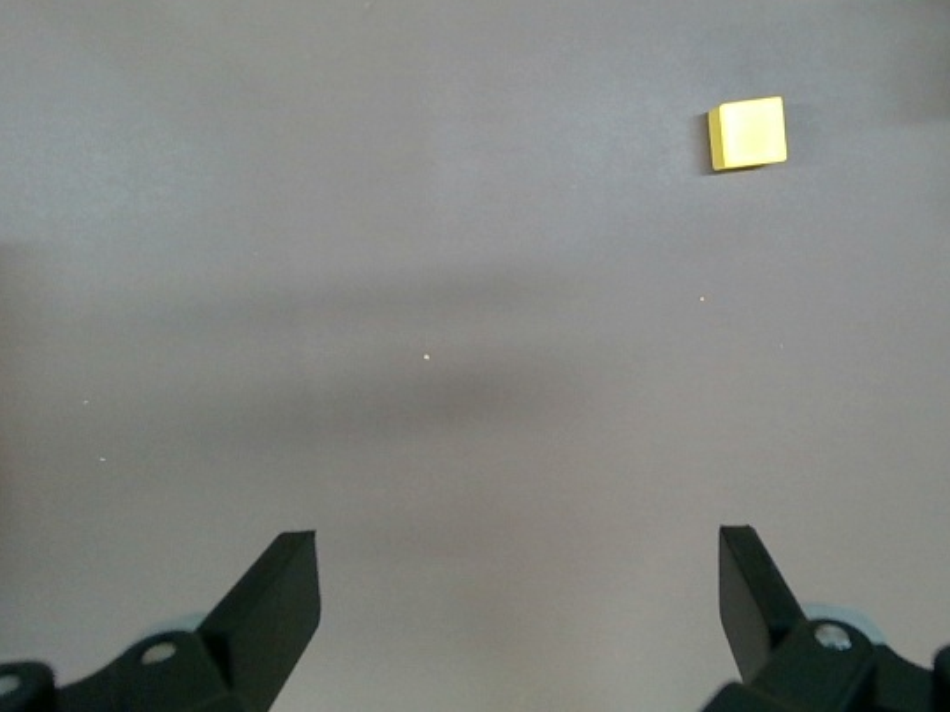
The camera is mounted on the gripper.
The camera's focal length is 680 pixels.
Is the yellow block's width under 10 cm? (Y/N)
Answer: Y
